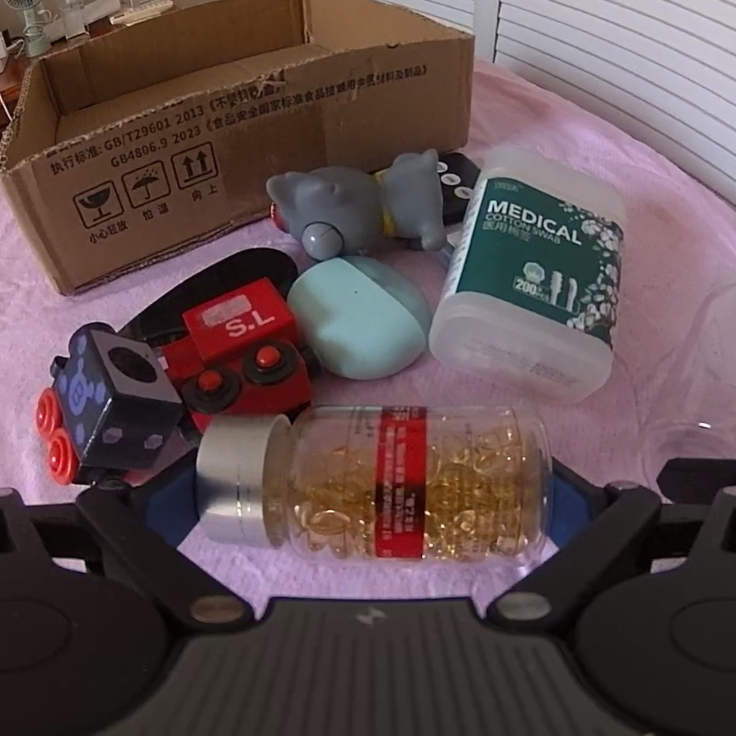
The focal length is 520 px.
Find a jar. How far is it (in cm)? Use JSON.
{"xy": [347, 485], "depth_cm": 12.3}
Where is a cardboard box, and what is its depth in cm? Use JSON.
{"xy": [145, 141], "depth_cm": 19.9}
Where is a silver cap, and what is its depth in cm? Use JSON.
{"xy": [237, 444], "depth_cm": 13.1}
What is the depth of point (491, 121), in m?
0.340
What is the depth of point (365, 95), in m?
0.241
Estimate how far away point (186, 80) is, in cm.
38.7
